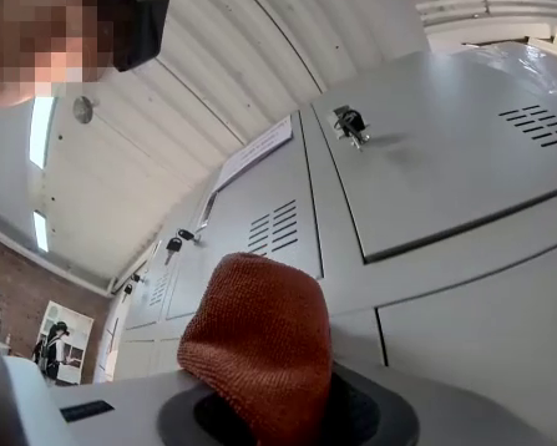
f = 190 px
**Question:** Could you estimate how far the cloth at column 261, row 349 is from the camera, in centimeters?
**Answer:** The depth is 6.4 centimeters.

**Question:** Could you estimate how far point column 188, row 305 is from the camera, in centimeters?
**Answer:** The depth is 22.3 centimeters.

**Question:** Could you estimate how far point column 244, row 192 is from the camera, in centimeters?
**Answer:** The depth is 31.0 centimeters.

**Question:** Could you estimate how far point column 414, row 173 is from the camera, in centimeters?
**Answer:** The depth is 13.0 centimeters.

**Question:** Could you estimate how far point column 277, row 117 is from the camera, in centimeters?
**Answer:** The depth is 142.7 centimeters.

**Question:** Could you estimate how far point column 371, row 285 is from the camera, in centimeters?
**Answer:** The depth is 10.3 centimeters.

